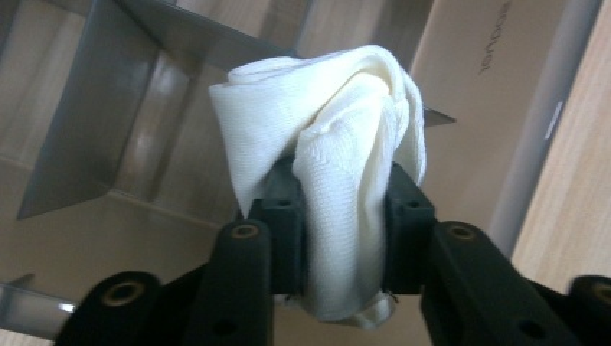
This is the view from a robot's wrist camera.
Would you say the spot at pixel (500, 302) is behind the spot at pixel (408, 264), depth-wise, from the camera's view? (Y/N)
N.
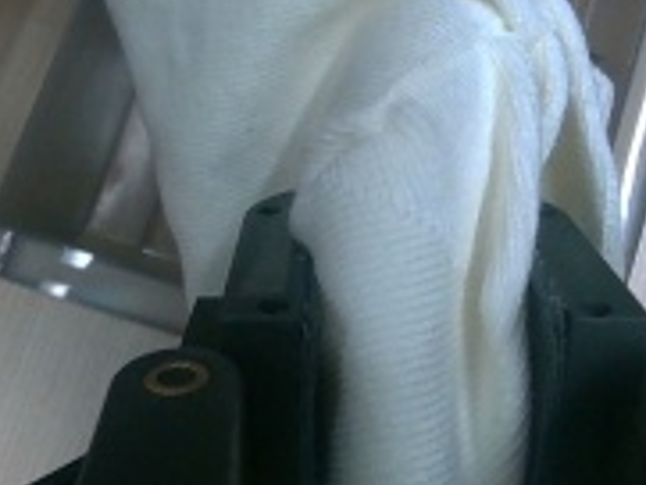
Would you say the spot at pixel (612, 65) is behind the bunched white cloth located at (376, 140), depth-wise, from the camera's view? (Y/N)
Y.
